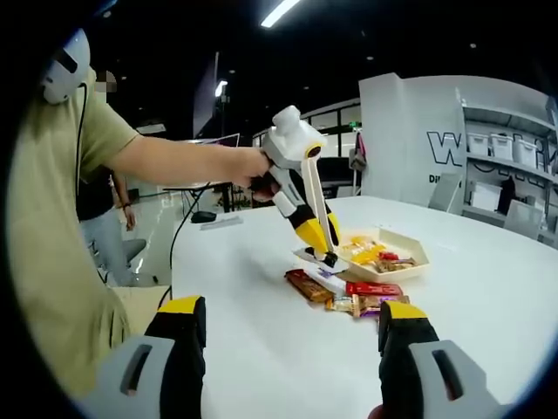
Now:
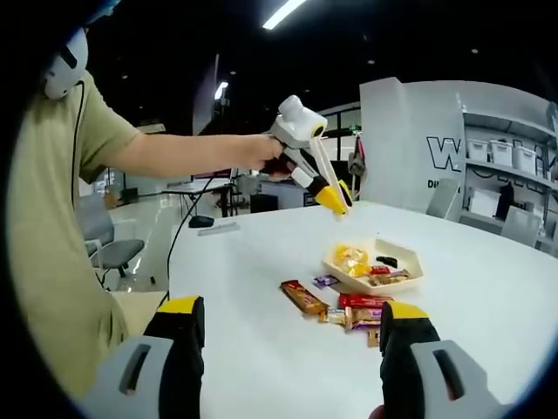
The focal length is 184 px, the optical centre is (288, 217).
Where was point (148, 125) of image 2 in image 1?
[148, 125]
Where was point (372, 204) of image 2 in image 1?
[374, 199]
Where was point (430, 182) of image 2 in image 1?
[431, 176]
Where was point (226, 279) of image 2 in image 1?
[229, 270]
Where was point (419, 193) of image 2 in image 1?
[420, 188]
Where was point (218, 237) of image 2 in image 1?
[221, 231]
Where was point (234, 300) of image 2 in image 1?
[237, 290]
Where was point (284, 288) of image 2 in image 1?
[289, 277]
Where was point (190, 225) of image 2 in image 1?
[192, 221]
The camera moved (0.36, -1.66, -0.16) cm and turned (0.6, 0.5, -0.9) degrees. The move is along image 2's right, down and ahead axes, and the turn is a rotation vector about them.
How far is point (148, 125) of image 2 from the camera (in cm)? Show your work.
In image 1: (148, 125)
Lens distortion: too large to triangulate
Estimated depth: about 334.3 cm
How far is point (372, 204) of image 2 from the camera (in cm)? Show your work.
In image 1: (374, 199)
Lens distortion: too large to triangulate
Estimated depth: about 109.8 cm
